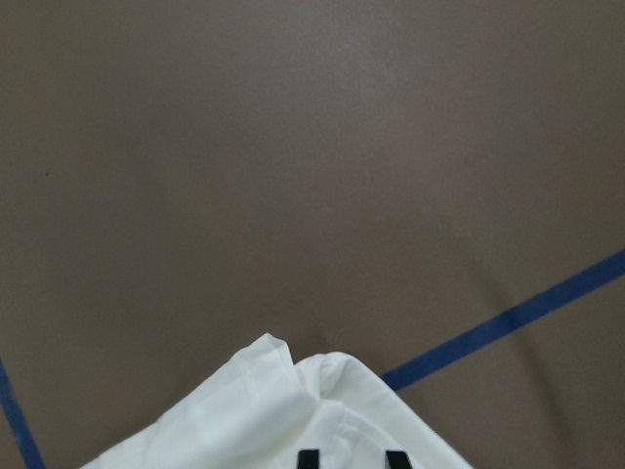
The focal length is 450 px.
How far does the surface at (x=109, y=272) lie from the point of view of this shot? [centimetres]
about 24.5 cm

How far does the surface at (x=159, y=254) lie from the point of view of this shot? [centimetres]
about 24.2 cm

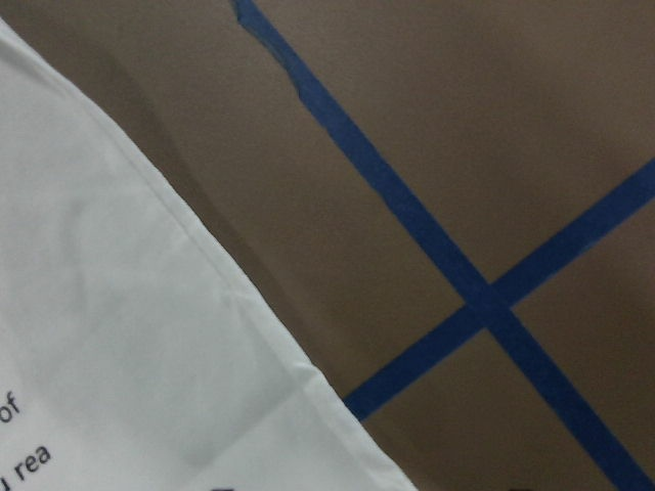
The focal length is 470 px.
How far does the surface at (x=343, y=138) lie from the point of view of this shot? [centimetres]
about 17.4 cm

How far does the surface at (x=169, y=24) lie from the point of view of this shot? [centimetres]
about 19.0 cm

